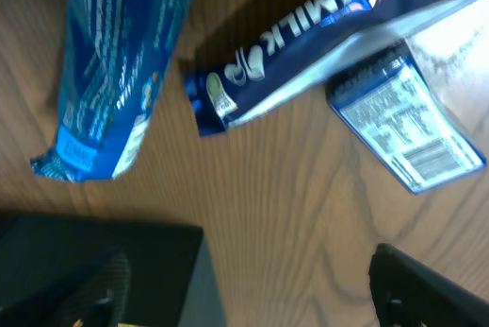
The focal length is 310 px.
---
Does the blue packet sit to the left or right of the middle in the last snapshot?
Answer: left
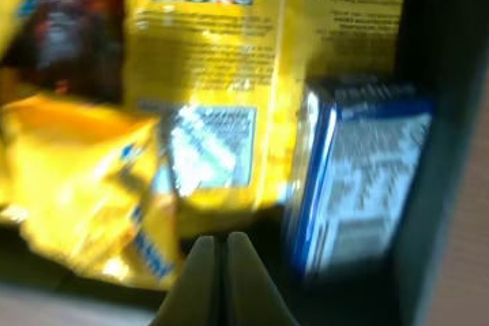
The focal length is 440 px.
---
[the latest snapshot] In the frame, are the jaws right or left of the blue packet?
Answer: left
